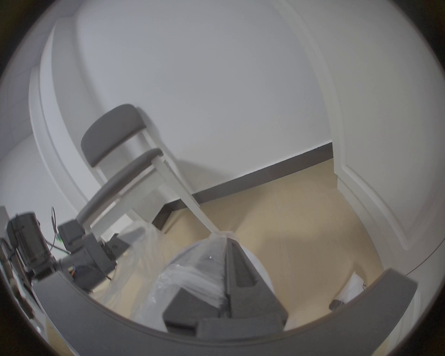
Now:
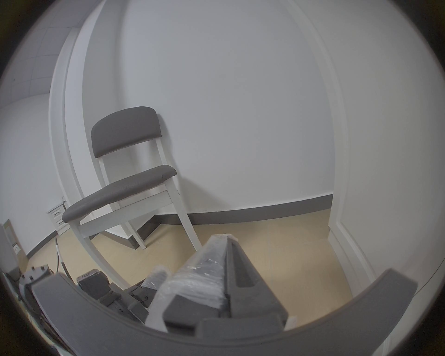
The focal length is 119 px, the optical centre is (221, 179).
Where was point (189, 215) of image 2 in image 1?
[194, 195]
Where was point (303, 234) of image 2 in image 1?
[310, 187]
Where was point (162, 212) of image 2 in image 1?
[169, 199]
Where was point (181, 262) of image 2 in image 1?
[196, 240]
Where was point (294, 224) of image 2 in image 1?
[299, 179]
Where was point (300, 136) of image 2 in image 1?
[283, 86]
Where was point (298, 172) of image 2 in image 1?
[291, 124]
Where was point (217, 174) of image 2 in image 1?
[209, 147]
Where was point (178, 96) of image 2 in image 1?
[150, 83]
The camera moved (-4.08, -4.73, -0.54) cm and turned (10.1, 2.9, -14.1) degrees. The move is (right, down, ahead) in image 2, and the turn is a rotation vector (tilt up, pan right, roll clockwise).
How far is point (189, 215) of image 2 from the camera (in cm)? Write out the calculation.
Same point in image 1: (194, 195)
Lens distortion: small
Corrected for the turn = (194, 195) rotated by (-10.1, -2.9, 14.1) degrees = (181, 209)
Parallax in x = 181 − 189 = -8 px, too small to triangulate
Estimated depth ≈ 75.7 cm
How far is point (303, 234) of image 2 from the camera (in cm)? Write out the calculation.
Same point in image 1: (310, 187)
Lens distortion: too large to triangulate
Estimated depth ≈ 46.2 cm
